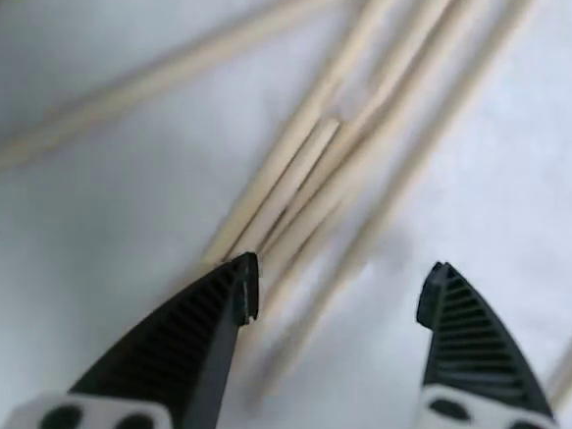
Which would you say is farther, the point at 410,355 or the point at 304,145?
the point at 410,355

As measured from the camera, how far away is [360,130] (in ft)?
0.420

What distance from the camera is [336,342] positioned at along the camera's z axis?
16.2 centimetres

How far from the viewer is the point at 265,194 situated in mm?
138

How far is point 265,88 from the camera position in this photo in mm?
124

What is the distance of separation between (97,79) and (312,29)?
0.207ft

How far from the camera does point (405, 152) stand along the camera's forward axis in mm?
129

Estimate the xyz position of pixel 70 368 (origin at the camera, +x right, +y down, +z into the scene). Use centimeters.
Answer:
(-8.8, 6.3, 18.1)

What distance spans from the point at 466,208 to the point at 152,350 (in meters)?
0.097

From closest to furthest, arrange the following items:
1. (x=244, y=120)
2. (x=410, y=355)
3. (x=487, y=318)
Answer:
1. (x=487, y=318)
2. (x=244, y=120)
3. (x=410, y=355)

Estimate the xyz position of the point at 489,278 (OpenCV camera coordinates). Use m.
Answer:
(0.065, 0.020, 0.145)

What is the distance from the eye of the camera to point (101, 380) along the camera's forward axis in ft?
0.276

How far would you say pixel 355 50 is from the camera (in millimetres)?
118

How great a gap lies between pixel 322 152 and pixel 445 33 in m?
0.044

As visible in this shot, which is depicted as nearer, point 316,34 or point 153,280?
point 316,34

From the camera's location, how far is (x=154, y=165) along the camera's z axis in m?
0.137

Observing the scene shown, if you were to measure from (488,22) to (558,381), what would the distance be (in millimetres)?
126

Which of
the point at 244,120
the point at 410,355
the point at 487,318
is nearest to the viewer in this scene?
the point at 487,318

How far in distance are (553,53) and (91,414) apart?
0.430ft

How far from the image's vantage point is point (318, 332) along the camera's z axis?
161mm

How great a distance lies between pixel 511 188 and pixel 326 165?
2.12 inches

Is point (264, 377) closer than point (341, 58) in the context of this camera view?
No

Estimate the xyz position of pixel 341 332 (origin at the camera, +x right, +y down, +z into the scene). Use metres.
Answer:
(0.020, 0.042, 0.160)
